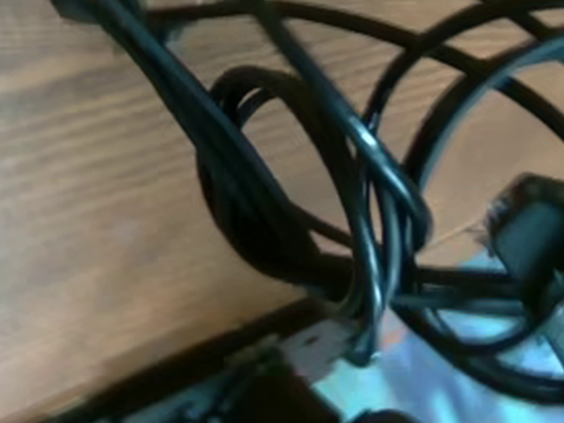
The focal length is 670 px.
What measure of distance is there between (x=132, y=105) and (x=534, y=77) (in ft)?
1.38

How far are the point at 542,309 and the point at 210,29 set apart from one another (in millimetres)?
210

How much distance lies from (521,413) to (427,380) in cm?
15.5

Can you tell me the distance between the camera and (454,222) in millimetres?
627

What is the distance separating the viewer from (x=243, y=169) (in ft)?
0.57

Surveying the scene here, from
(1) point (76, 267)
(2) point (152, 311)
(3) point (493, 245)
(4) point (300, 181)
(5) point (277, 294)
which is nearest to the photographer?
(3) point (493, 245)

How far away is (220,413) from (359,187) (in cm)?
29.4

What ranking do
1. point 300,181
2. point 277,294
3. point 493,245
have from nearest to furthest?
1. point 493,245
2. point 300,181
3. point 277,294

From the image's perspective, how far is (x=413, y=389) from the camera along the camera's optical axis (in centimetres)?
110.5

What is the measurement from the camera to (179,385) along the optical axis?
40.3cm

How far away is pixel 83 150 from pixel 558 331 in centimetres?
21.2

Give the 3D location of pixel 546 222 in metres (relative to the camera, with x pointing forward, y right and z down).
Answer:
(0.145, 0.058, 0.002)

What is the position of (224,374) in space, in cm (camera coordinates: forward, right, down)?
(41.4, -3.4, 9.8)

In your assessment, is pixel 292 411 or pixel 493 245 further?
pixel 292 411

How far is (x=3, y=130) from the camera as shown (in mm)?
260

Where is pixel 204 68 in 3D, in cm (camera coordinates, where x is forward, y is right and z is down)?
(31.7, -3.7, -6.9)

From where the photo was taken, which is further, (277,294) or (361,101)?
(277,294)

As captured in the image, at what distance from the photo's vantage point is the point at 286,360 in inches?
17.78

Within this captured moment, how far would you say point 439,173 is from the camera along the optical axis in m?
0.55

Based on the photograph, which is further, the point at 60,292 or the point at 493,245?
the point at 60,292

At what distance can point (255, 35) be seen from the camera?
328mm

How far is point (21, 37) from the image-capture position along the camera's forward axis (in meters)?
0.24

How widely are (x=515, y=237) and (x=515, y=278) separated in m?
0.01
